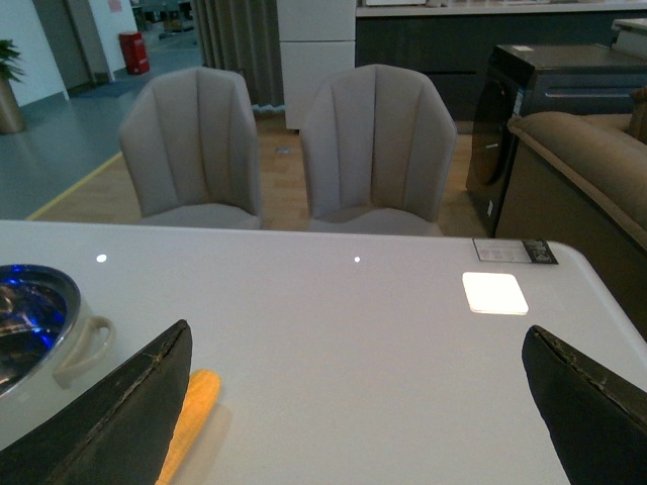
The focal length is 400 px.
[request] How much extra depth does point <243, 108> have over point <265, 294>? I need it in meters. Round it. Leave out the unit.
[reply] 0.57
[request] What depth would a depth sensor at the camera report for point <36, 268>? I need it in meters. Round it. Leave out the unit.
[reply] 0.46
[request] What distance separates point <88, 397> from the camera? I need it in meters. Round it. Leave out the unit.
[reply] 0.07
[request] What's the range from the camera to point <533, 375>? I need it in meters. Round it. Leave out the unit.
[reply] 0.10
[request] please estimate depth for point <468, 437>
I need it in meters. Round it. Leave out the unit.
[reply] 0.44
